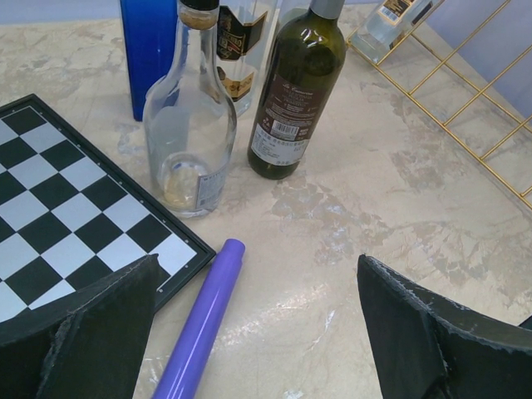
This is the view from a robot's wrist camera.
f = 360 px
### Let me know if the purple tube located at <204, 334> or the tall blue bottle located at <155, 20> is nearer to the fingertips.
purple tube

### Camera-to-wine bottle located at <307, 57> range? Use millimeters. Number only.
340

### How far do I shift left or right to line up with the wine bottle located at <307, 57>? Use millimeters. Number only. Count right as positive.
+37

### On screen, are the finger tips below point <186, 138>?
yes

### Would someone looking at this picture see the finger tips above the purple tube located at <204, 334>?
yes

